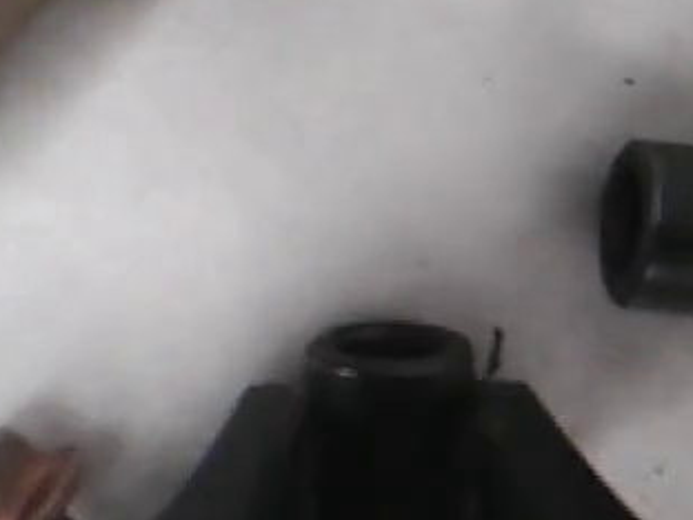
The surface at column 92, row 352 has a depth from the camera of 13 cm.
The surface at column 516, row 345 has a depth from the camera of 13 cm.
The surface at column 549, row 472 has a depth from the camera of 10 cm.
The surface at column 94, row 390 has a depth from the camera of 13 cm.
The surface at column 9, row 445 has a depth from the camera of 13 cm.
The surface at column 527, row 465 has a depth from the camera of 10 cm.
